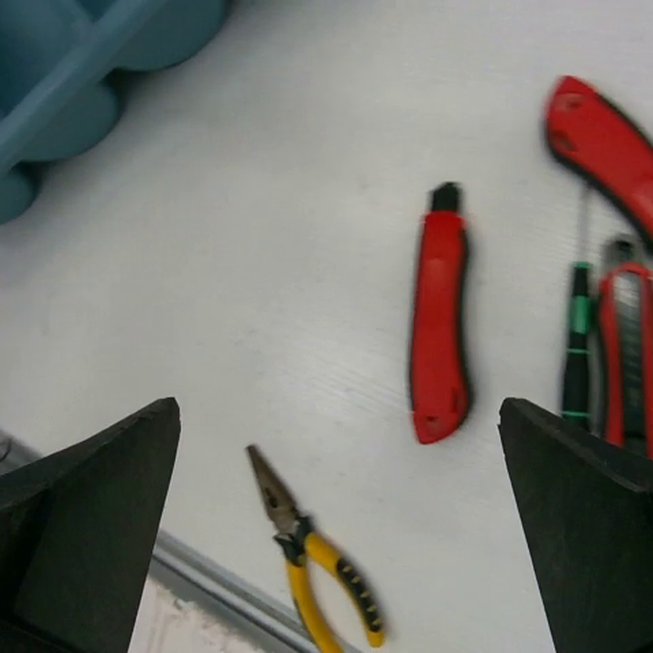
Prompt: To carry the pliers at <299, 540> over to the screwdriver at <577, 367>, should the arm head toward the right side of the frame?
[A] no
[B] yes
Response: [B] yes

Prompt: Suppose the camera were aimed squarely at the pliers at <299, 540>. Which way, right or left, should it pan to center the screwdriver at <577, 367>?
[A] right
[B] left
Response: [A] right

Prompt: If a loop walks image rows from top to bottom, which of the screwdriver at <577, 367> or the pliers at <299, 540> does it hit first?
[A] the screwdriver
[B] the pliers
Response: [A] the screwdriver

